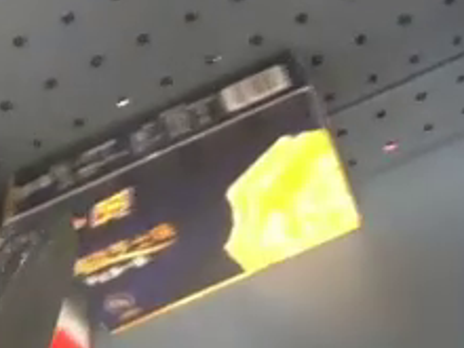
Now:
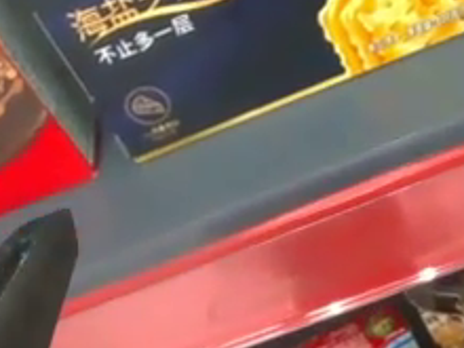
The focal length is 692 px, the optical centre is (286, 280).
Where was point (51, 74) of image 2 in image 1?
out of view
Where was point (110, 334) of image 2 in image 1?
out of view
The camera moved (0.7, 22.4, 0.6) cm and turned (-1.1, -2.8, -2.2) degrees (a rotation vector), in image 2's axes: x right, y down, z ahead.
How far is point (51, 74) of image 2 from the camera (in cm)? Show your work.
In image 1: out of view, so can't triangulate
Depth by eye ≈ 25.3 cm
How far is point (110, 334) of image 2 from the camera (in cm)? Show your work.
In image 1: out of view, so can't triangulate
Depth by eye ≈ 24.2 cm
